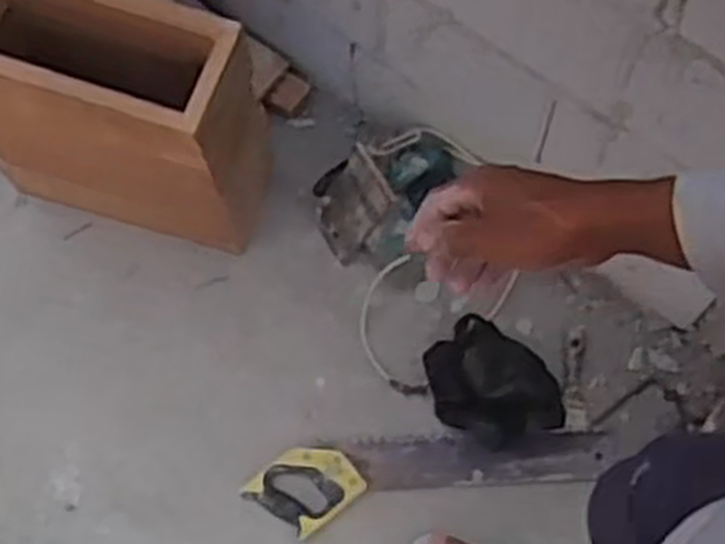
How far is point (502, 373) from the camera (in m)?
1.448
